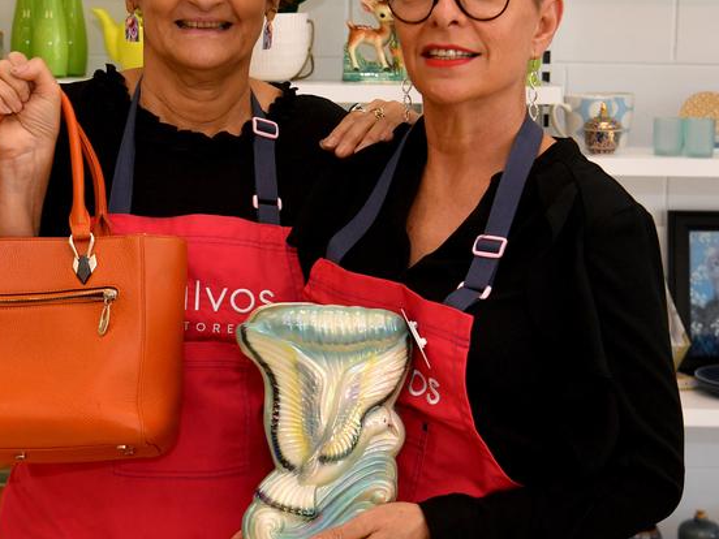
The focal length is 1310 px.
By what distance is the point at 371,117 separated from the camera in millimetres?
1534

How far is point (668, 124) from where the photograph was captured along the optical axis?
2.45 m

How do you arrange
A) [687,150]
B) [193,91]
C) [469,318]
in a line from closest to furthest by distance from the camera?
[469,318], [193,91], [687,150]

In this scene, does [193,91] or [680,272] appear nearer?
[193,91]

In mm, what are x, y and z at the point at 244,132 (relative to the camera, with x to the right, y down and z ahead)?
(-139, -166, 1573)

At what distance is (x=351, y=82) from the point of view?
7.79 ft

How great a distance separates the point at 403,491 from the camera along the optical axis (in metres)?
1.39

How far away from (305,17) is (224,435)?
1.07 m

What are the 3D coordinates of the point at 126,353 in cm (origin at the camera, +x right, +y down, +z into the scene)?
(-25, 9, 138)

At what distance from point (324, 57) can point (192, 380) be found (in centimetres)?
122

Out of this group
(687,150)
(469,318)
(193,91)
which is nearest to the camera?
(469,318)

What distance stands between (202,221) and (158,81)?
186mm

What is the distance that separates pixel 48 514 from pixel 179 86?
20.9 inches

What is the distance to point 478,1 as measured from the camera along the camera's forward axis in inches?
50.2

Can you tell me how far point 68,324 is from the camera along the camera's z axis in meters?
1.37

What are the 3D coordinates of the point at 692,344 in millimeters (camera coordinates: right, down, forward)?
(660, 147, 2689)

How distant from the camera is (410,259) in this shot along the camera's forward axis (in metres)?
1.38

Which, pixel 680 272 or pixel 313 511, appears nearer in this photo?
pixel 313 511

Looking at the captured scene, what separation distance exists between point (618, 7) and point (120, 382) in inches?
65.0

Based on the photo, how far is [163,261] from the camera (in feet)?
4.59

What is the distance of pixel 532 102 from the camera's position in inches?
86.7

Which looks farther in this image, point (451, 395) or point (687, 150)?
point (687, 150)

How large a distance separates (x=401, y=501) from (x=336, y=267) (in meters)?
0.26
